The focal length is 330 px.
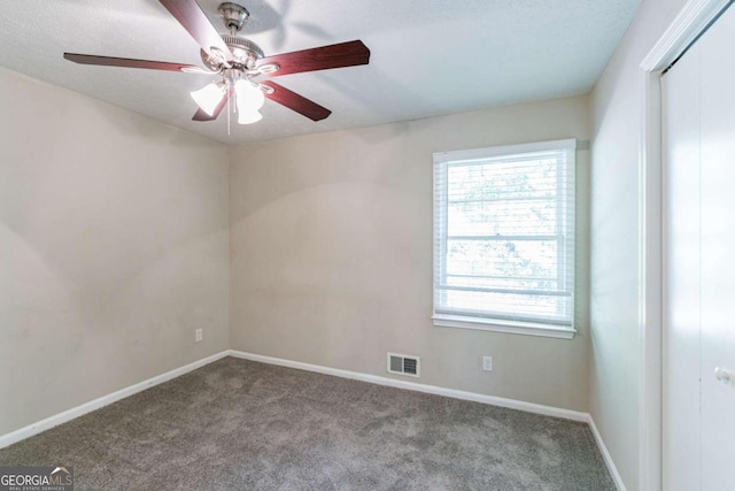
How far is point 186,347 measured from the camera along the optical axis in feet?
11.3

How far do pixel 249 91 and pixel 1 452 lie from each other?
9.04ft

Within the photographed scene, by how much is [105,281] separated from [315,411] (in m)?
2.04

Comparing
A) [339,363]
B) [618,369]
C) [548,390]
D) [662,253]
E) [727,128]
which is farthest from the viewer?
[339,363]

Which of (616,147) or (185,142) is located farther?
(185,142)

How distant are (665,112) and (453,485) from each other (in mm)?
2137

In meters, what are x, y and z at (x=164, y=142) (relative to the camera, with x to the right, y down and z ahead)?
(-1.95, -0.99, 3.18)

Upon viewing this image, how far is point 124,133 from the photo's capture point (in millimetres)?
2840

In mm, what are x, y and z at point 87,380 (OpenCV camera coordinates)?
(-2221, 1067, 2625)

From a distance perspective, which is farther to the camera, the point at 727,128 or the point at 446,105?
the point at 446,105

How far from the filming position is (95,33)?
179 centimetres

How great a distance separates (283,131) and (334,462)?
115 inches

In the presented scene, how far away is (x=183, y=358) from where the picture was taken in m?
3.40

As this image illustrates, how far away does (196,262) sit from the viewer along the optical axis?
353 centimetres

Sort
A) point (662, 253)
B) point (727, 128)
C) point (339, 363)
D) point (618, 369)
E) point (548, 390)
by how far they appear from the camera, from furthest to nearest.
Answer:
point (339, 363) > point (548, 390) > point (618, 369) > point (662, 253) > point (727, 128)

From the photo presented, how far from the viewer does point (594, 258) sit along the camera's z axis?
2346 millimetres

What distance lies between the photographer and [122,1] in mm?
1542

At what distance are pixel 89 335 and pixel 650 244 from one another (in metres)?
3.75

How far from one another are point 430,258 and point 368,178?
3.20ft

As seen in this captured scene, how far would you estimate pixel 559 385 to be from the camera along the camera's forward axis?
2.57m

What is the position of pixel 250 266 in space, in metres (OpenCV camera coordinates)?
(-1.35, 0.24, 3.82)

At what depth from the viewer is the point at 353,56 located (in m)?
1.38

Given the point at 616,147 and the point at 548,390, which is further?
the point at 548,390
